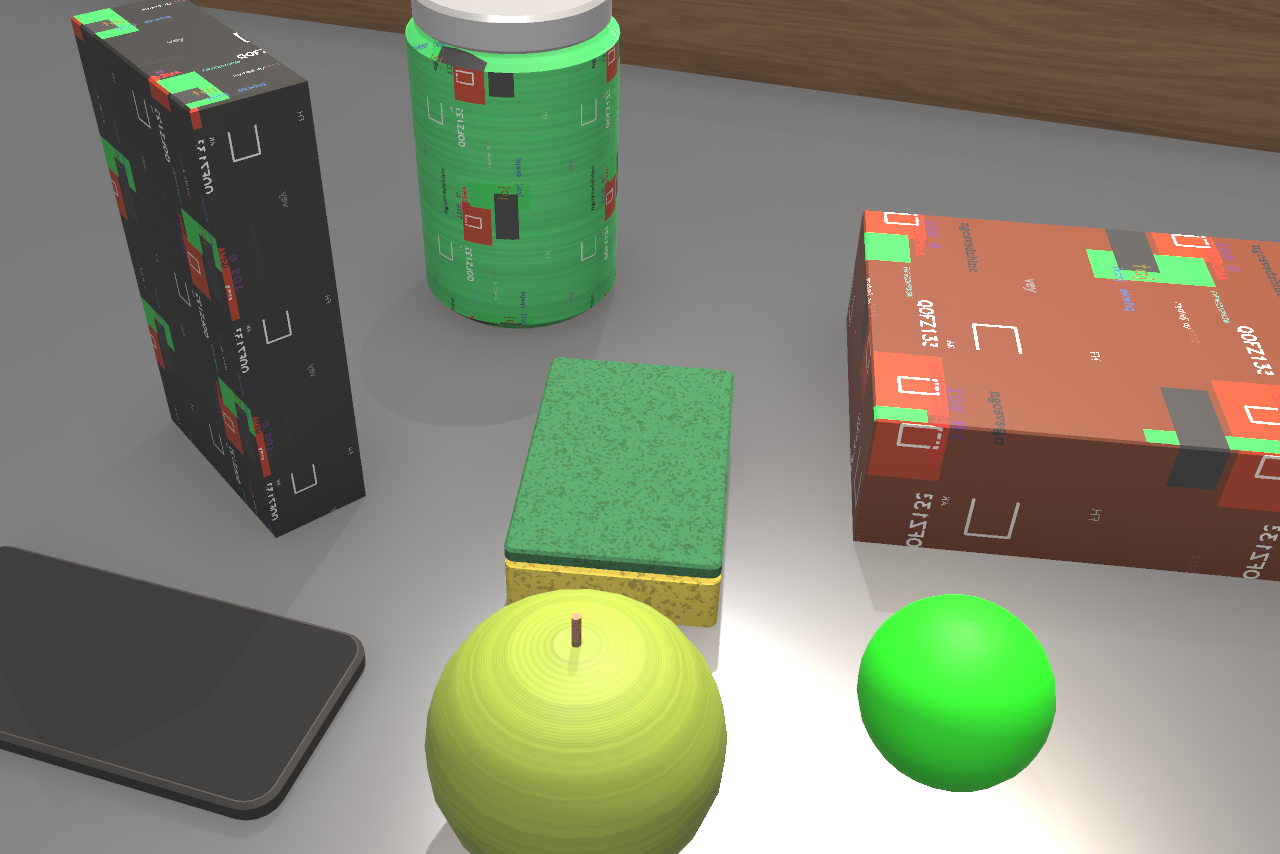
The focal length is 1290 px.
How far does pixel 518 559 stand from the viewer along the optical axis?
1.378ft

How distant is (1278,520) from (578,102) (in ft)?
0.979

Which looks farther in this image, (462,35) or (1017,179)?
(1017,179)

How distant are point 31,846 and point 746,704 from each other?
212mm

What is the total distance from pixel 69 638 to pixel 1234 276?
0.449 m

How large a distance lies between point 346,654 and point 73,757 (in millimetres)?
83

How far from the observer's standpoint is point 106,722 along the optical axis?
15.22 inches

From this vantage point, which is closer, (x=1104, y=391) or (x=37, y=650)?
(x=37, y=650)

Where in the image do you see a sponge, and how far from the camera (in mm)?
[626,487], 443 mm

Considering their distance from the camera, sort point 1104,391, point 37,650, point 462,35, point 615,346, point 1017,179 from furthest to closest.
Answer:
point 1017,179 → point 615,346 → point 462,35 → point 1104,391 → point 37,650

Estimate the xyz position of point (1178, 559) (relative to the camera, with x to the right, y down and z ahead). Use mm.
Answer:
(191, 47, 457)

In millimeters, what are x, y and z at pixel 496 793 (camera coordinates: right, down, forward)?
(-35, 90, 315)

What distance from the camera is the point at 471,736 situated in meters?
0.320

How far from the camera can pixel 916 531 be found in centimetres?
46.2

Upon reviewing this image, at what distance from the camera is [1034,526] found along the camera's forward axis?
45.5cm

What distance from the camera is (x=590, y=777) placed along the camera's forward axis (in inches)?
12.24

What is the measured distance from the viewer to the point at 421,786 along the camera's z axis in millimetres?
382

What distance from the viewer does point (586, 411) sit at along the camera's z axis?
47.6cm
